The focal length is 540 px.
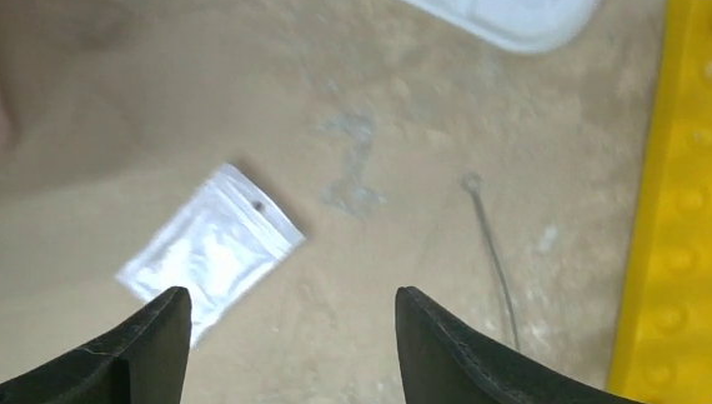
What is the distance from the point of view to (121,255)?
0.966 feet

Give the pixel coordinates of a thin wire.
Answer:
[494,259]

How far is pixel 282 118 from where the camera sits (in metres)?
0.293

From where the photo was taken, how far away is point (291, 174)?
296 millimetres

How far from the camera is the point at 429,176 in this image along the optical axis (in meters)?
0.301

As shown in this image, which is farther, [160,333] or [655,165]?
[655,165]

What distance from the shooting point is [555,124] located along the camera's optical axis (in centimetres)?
30.1

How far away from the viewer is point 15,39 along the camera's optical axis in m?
0.280

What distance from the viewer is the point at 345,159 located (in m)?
0.297

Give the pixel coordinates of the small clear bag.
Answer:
(211,249)

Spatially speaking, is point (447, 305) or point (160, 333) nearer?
point (160, 333)

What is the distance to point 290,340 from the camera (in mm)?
307

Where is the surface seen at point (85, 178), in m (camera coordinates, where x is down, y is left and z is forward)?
(-0.014, 0.151, 0.290)

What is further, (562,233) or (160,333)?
(562,233)

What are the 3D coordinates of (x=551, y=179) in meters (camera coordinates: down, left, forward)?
(-0.011, -0.104, 0.304)

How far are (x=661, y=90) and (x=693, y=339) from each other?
0.133 meters

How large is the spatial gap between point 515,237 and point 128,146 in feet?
0.716

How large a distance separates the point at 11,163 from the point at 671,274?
0.363 meters

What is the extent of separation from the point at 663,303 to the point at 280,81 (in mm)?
235
